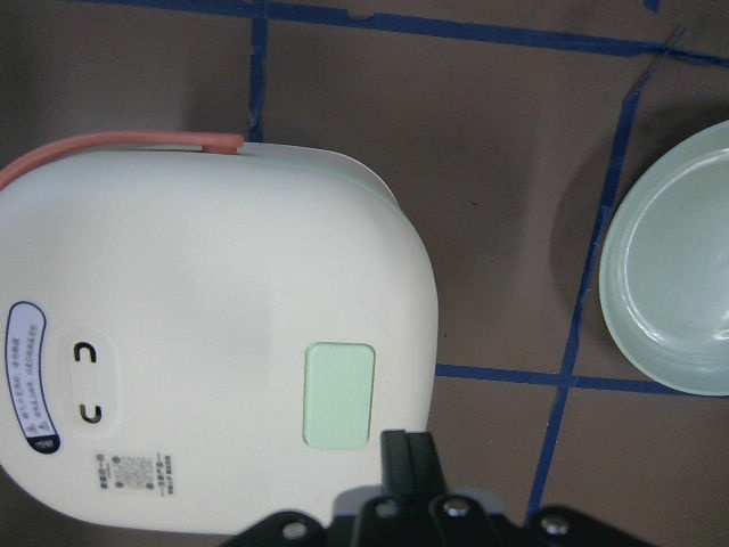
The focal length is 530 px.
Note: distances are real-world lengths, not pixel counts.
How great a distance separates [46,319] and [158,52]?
0.21 meters

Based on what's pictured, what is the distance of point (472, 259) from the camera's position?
0.38 meters

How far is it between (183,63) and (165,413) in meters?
0.23

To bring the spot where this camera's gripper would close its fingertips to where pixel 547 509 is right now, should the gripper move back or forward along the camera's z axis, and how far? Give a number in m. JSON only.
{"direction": "back", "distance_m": 0.051}

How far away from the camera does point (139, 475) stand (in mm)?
208

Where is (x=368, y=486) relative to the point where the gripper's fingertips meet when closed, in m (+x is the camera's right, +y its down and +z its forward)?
(-0.011, 0.024, 0.045)

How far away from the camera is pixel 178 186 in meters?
0.19

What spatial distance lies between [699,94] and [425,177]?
7.41 inches

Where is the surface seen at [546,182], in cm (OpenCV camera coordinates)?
(12.4, -6.3, 36.3)

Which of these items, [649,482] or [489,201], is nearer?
[489,201]

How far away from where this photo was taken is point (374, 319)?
19.3 centimetres

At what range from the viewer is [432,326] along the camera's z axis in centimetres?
20.3

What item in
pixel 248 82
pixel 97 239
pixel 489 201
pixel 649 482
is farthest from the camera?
pixel 649 482

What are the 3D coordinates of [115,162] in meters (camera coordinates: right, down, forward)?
(-0.091, -0.041, 0.192)

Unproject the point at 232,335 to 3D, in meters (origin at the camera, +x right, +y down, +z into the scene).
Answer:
(-0.048, 0.022, 0.193)

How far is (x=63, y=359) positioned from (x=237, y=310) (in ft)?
0.22

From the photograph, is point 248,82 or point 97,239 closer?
point 97,239

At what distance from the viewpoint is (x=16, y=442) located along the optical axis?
0.20 metres

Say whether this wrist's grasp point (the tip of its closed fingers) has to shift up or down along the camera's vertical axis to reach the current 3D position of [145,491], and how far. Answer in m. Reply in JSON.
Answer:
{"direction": "down", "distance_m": 0.028}

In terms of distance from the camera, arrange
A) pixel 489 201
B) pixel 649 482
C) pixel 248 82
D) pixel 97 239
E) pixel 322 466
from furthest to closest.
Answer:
pixel 649 482 > pixel 489 201 > pixel 248 82 > pixel 322 466 > pixel 97 239

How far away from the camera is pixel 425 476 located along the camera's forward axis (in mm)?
131

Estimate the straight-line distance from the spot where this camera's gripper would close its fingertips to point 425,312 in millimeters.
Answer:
59

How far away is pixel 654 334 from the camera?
1.266ft

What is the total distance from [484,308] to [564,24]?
0.20m

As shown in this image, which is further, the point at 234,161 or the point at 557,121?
the point at 557,121

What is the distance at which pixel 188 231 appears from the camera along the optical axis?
18.7cm

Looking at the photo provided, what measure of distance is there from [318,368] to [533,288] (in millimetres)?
236
